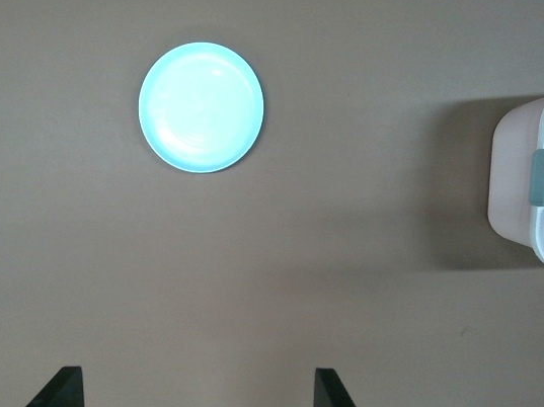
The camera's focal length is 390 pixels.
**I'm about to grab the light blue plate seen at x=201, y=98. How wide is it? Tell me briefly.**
I'd estimate 0.184 m.

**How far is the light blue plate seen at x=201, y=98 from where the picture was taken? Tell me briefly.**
That's 0.586 m.

